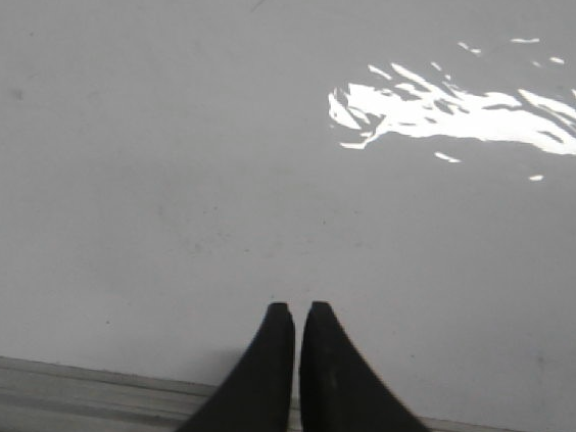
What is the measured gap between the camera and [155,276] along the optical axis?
0.16 metres

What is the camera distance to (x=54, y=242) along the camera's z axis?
6.44 inches

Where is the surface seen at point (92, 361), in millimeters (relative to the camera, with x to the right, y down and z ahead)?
(-58, 43, 154)

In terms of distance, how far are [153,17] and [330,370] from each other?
14.4cm

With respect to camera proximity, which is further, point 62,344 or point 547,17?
point 547,17

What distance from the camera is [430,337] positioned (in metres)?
0.16

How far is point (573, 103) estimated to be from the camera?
0.563ft

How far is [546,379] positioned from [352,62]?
120mm

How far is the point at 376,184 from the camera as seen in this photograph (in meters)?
0.17

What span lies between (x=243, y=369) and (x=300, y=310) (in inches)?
1.01

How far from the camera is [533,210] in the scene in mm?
166

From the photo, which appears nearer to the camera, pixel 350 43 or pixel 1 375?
pixel 1 375

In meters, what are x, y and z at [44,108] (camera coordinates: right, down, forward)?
(-0.081, -0.036, 0.171)

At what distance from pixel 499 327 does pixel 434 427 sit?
0.121 ft

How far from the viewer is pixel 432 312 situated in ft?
0.53

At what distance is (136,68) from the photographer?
6.86 inches

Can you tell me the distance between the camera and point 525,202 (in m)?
0.17

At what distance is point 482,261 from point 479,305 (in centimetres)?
1.4

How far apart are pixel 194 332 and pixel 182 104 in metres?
0.08

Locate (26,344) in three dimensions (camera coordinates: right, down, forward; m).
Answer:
(-0.078, 0.038, 0.155)

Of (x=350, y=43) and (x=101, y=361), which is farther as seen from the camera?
(x=350, y=43)
